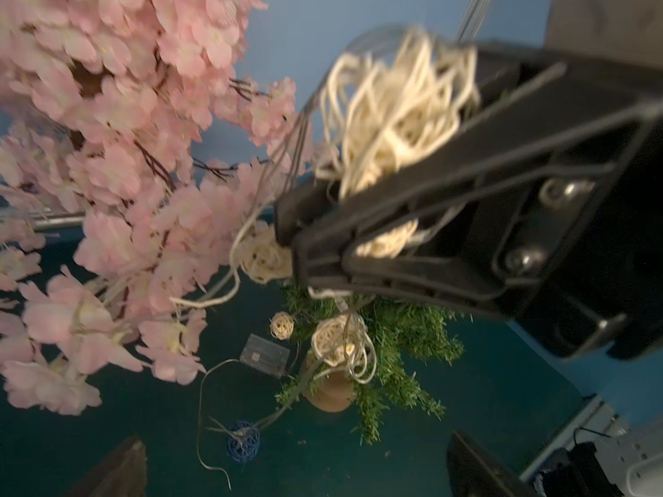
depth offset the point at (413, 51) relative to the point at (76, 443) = -10.4 inches
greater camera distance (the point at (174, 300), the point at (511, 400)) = the point at (511, 400)
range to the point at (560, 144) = 2.9 inches
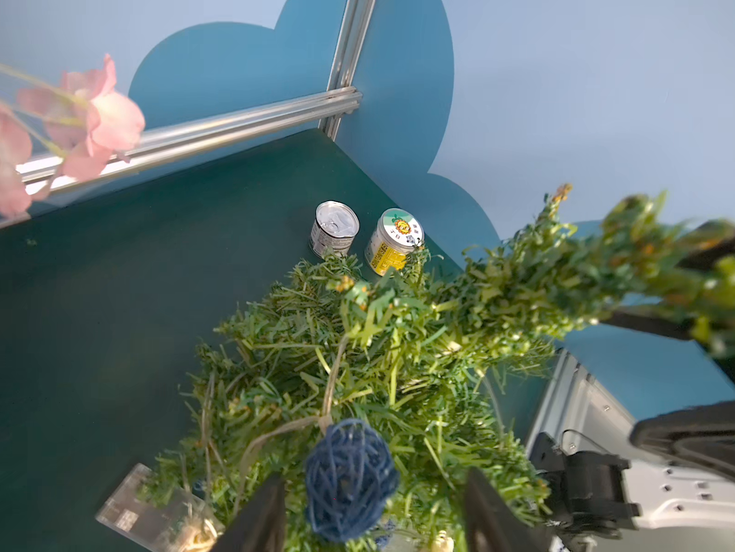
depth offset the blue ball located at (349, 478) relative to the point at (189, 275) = -13.8 inches
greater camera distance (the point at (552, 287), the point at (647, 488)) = the point at (647, 488)
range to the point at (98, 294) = 15.1 inches
